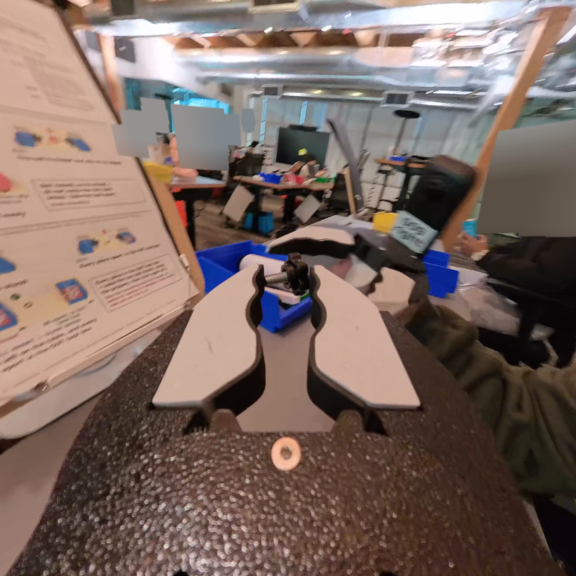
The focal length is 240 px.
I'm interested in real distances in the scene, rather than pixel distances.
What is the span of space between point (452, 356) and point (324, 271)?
239 mm

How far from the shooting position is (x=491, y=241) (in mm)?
1357

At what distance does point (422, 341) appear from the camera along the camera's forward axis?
0.883ft

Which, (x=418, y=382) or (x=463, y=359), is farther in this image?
(x=463, y=359)

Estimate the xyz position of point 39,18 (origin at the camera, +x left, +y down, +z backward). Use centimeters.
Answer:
(32.5, -35.2, -31.6)

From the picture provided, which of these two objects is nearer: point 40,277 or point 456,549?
point 456,549

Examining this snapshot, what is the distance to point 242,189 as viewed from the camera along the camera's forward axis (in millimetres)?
3436

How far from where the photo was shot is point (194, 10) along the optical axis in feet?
11.039

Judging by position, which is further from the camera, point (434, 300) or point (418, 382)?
point (434, 300)

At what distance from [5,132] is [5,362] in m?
0.242

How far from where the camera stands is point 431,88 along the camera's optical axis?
4.846m

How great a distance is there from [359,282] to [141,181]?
1.227 feet

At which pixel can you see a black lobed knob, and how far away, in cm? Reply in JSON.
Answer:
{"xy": [294, 276], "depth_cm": 13.2}

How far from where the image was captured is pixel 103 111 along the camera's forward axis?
352 mm

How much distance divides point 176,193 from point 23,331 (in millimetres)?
1930

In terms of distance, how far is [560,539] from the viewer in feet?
0.970

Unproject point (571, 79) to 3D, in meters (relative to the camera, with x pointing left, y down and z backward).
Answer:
(-3.651, -2.692, -3.114)

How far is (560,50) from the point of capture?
8.453 feet
